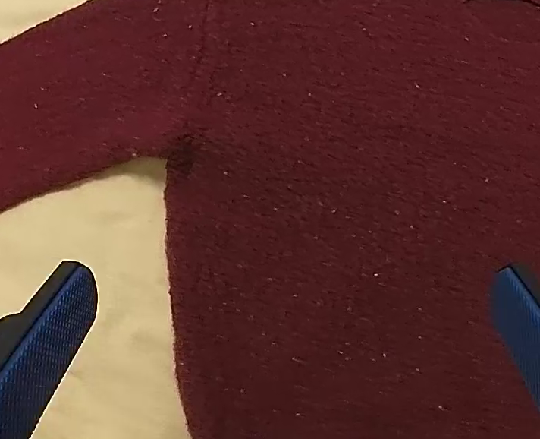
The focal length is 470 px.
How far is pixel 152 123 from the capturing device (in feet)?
0.975

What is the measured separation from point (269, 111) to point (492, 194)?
0.503 ft

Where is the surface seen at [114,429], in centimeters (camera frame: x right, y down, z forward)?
(-9.7, 13.6, 26.4)

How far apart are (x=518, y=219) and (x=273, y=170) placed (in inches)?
6.23

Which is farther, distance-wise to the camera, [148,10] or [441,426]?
[148,10]

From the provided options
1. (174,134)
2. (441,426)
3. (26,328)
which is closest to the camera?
(26,328)

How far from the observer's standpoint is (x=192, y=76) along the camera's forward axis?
0.305 meters

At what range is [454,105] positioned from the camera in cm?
28.6

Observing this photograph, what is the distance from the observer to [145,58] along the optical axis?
31.2 cm

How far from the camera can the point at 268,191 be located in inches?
11.16

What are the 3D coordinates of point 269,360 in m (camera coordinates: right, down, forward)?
(-0.001, 0.082, 0.263)

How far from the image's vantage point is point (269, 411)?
10.14 inches

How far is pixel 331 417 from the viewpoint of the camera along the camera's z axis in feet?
0.833

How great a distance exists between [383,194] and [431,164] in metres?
0.037

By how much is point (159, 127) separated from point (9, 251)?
14.2 centimetres

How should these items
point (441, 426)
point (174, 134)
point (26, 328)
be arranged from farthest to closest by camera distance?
1. point (174, 134)
2. point (441, 426)
3. point (26, 328)

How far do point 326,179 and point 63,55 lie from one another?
0.735 ft

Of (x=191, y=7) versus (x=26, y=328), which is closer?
(x=26, y=328)

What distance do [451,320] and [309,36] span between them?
211 mm

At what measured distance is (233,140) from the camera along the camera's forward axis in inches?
11.48

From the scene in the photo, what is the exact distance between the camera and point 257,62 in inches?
11.97

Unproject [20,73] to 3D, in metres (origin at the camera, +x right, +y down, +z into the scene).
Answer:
(-0.203, -0.108, 0.324)
